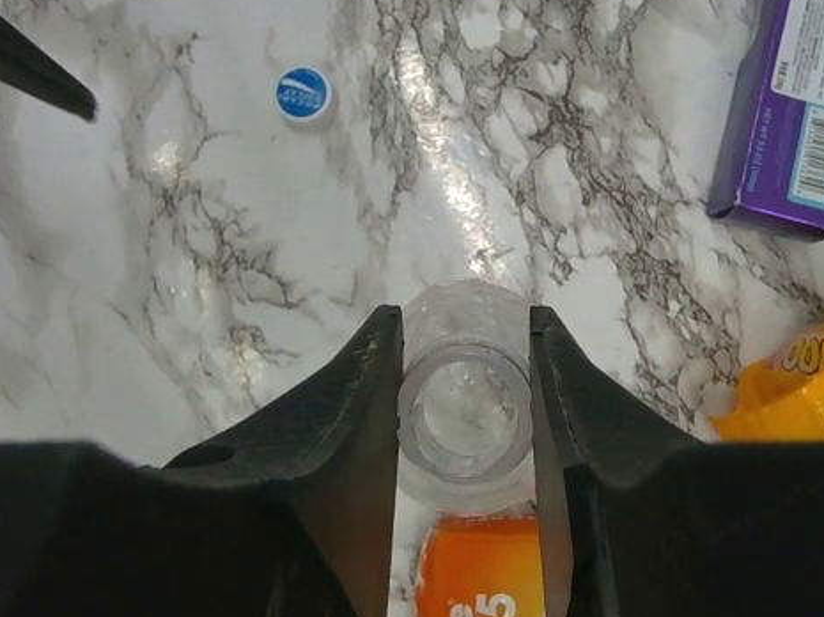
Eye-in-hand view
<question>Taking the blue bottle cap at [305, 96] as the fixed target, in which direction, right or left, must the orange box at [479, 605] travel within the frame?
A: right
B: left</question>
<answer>B</answer>
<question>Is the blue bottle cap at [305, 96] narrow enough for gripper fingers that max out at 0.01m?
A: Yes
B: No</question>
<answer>B</answer>
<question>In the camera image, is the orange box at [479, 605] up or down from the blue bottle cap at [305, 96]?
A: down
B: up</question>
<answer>A</answer>
